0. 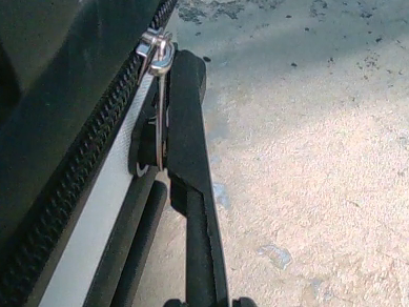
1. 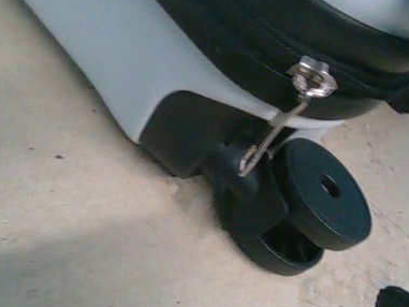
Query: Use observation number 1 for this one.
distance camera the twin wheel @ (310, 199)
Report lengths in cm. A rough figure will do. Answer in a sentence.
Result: The distance from the camera to the twin wheel @ (310, 199) is 19 centimetres.
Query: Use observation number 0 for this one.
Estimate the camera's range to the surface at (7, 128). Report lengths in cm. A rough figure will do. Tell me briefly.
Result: The surface at (7, 128) sits 7 centimetres from the camera.
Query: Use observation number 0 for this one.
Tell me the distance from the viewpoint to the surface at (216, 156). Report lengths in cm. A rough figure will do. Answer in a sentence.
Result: The z-distance from the camera to the surface at (216, 156) is 21 centimetres.
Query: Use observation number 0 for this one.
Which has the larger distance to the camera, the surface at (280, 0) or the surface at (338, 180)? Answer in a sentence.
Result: As for the surface at (280, 0) and the surface at (338, 180), the farther away is the surface at (280, 0).
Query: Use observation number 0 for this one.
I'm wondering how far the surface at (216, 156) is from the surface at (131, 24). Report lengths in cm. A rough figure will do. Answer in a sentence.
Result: Between the surface at (131, 24) and the surface at (216, 156), the distance is 11 centimetres.
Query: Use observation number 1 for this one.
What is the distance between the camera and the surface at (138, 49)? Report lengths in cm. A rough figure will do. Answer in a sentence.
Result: The distance between the lens and the surface at (138, 49) is 17 centimetres.
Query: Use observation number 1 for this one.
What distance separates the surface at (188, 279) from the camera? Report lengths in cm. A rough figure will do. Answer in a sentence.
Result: Along the camera's viewing axis, the surface at (188, 279) is 19 centimetres out.
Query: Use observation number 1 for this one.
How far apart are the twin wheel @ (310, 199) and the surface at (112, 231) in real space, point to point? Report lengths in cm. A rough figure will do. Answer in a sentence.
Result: Going straight from the twin wheel @ (310, 199) to the surface at (112, 231) covers 9 centimetres.
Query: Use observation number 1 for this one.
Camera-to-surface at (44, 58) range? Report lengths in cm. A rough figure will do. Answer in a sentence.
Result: Along the camera's viewing axis, the surface at (44, 58) is 22 centimetres out.
